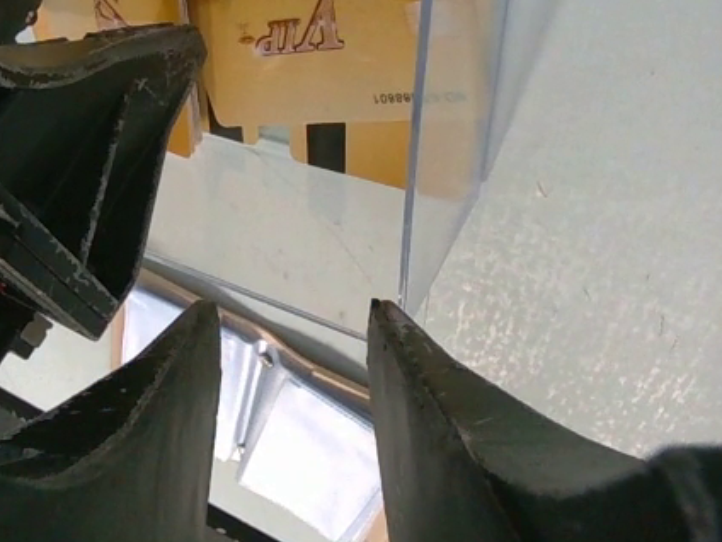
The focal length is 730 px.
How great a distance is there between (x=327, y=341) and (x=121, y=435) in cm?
20.2

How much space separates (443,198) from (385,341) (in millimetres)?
103

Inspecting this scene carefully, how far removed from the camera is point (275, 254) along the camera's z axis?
264 millimetres

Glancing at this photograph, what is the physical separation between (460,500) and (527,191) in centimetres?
14.9

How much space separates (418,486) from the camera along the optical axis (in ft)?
0.29

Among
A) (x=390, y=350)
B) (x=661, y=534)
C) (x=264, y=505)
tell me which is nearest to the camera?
(x=661, y=534)

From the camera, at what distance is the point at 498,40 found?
7.16 inches

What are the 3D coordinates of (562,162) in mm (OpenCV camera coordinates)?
(52, -28, 195)

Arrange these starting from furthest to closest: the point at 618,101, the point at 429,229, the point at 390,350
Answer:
1. the point at 429,229
2. the point at 618,101
3. the point at 390,350

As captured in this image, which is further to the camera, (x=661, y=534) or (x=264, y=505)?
(x=264, y=505)

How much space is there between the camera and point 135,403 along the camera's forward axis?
0.09 m

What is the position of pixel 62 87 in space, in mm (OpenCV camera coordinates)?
(-60, -37, 141)

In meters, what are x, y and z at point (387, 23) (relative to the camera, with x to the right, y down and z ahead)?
(0.007, -0.063, 0.185)

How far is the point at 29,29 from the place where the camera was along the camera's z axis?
221mm

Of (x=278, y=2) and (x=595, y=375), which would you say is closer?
(x=278, y=2)

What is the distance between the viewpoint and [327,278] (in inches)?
10.21

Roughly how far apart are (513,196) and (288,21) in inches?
3.10

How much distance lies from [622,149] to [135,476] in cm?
15.4

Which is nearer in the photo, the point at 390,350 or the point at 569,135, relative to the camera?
the point at 390,350

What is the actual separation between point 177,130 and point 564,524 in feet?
0.65

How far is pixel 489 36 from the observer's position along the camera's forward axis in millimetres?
181

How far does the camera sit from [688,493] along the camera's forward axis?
0.04 metres

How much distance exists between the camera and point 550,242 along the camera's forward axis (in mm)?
212
